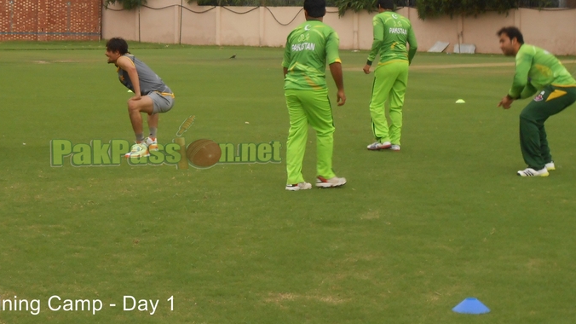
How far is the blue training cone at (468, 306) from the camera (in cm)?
549.6
